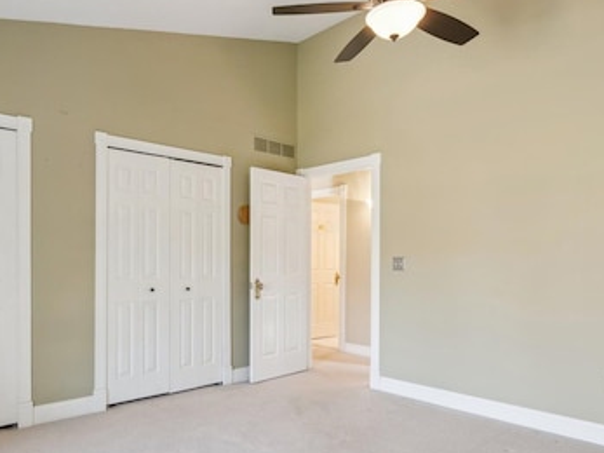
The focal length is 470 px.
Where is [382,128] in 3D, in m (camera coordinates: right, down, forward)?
(0.70, -0.90, 4.71)

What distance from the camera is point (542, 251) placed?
379 centimetres

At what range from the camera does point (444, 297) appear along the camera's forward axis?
4.22 m

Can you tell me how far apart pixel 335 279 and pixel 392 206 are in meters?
2.79

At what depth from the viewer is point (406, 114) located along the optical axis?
455 cm

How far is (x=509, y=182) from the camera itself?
3978mm

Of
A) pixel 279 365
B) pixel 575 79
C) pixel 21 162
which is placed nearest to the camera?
pixel 21 162

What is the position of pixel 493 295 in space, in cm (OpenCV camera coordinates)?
(145, 56, 399)

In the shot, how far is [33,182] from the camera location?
10.6 feet

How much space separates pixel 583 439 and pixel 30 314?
3.97 meters

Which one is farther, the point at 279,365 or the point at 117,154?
the point at 279,365

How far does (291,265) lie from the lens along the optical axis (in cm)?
502

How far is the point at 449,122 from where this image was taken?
429 centimetres

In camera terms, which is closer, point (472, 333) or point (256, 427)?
point (256, 427)

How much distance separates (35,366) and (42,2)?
8.42 feet

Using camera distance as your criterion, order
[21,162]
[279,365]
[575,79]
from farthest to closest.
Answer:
[279,365] > [575,79] > [21,162]

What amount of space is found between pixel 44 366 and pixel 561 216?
3896 millimetres

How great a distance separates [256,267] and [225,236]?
44 cm

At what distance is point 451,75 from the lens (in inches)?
169

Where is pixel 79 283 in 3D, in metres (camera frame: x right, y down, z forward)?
(-1.74, 0.44, 3.42)

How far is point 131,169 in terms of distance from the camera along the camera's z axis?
3839mm

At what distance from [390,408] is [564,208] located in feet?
6.46

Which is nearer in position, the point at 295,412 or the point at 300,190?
the point at 295,412
